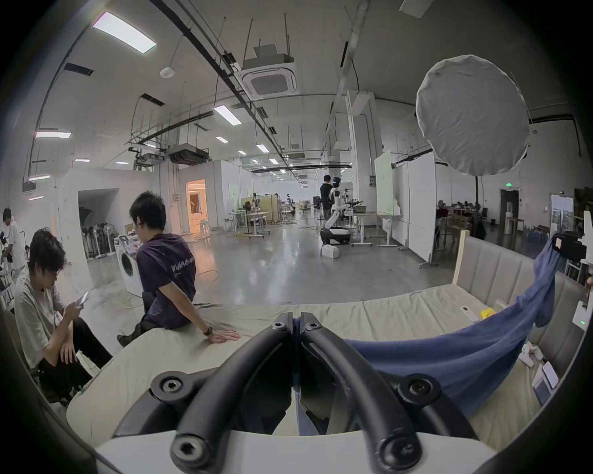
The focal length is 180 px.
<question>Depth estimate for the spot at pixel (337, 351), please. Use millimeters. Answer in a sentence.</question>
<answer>The distance between the lens and the spot at pixel (337, 351) is 64 millimeters.</answer>
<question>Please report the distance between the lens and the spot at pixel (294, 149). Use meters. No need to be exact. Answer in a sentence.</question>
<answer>The depth of the spot at pixel (294, 149) is 7.31 meters.</answer>
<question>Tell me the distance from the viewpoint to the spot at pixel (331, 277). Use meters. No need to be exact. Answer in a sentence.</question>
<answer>The estimated depth of the spot at pixel (331, 277) from the camera is 2.38 meters.</answer>
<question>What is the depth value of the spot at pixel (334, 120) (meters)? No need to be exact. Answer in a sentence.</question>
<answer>From the lens, the spot at pixel (334, 120) is about 5.76 meters away.</answer>
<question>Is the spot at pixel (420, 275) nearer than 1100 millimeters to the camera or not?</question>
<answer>no</answer>
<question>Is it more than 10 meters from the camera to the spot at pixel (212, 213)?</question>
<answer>no</answer>
